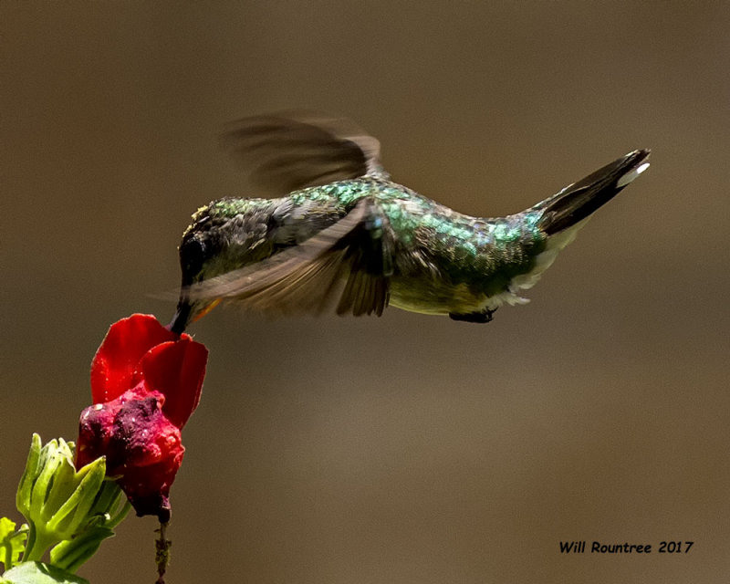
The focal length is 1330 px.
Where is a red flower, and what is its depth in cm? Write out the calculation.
Location: (141, 409)
Endpoints: (138, 513), (151, 316)
Size in the image = √((151 − 138)² + (513 − 316)²) = 197 px
Physical size ≈ 3.0 cm
Distance = focal length × physical size ÷ size in the image = 1330 × 3.0 ÷ 197 = 20.3 cm
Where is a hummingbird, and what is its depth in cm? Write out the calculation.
Location: (366, 231)
Endpoints: (187, 231), (632, 180)
Size in the image = √((632 − 187)² + (231 − 180)²) = 448 px
Physical size ≈ 8.3 cm
Distance = focal length × physical size ÷ size in the image = 1330 × 8.3 ÷ 448 = 24.6 cm
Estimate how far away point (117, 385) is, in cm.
20.7
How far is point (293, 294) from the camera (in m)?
0.22
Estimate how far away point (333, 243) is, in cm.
21.9
